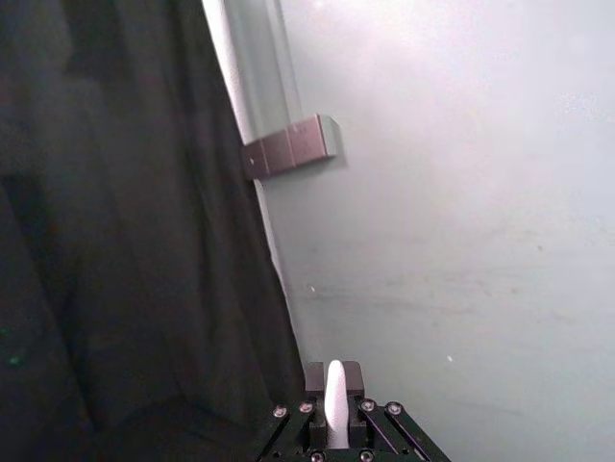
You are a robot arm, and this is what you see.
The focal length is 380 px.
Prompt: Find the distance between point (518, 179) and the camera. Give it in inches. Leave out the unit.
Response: 23.4

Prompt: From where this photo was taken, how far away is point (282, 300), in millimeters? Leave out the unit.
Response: 972

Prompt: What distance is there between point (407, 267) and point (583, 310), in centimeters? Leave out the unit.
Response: 29.1

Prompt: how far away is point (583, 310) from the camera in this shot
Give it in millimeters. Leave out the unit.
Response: 572

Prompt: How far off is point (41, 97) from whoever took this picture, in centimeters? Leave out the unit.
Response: 77.5

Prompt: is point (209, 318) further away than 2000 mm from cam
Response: No.

